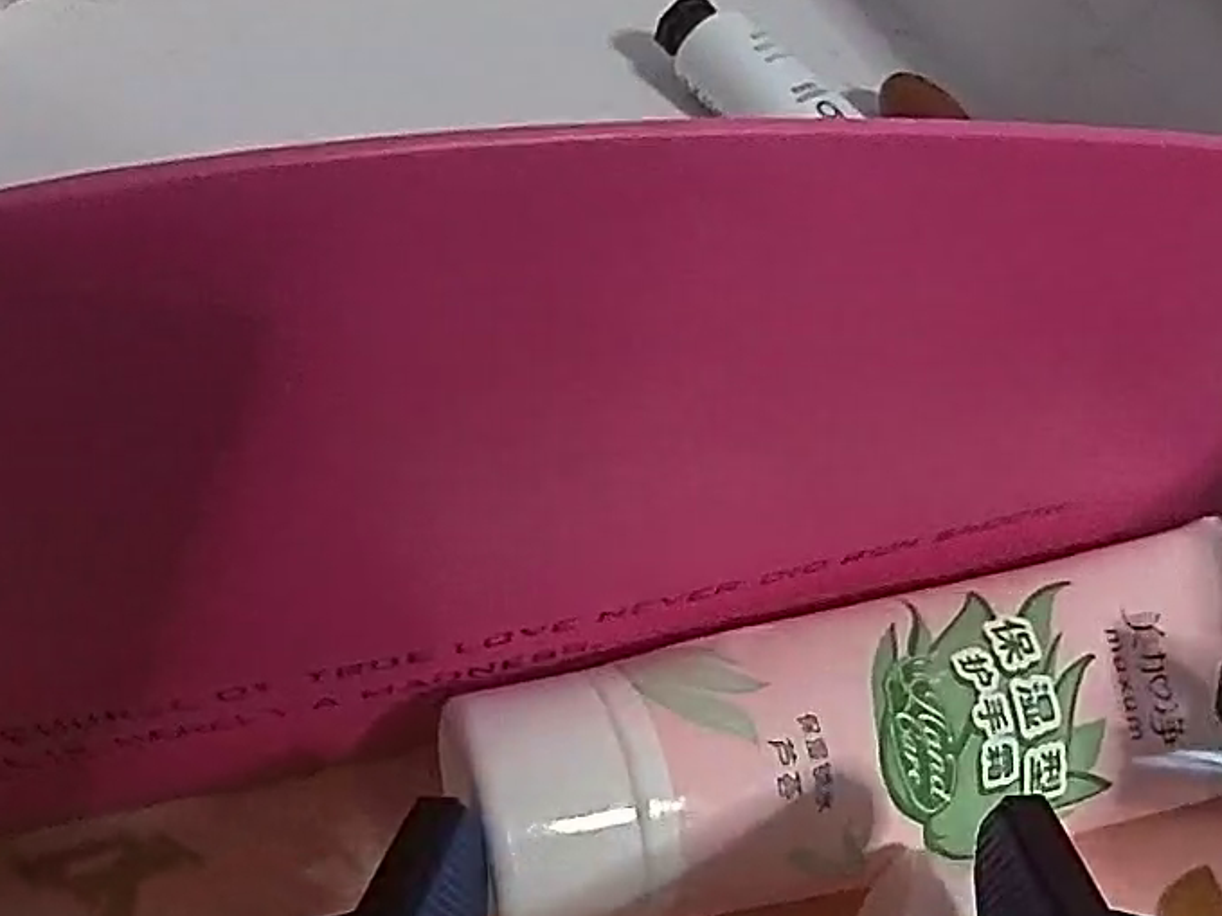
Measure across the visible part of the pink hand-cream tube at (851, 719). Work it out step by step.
True size ≈ 3.3 cm
Edges: (826, 612), (883, 854)
Size in the image = √((883 - 826)² + (854 - 612)²) = 249 px
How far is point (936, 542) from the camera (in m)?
0.165
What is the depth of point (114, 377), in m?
0.077
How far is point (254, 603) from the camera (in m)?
0.109
